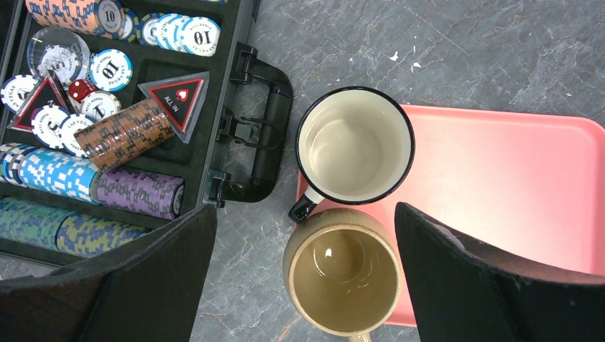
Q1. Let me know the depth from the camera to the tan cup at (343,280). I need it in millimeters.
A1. approximately 305 millimeters

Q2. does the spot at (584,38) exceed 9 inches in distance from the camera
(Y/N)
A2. Y

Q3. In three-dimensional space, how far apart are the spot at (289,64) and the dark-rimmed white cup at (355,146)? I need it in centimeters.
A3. approximately 11.6 centimeters

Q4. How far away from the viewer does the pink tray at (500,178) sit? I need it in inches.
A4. approximately 12.3 inches

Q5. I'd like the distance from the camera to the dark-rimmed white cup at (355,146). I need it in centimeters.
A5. approximately 31.3 centimeters

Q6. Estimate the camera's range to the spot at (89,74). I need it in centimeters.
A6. approximately 29.5 centimeters

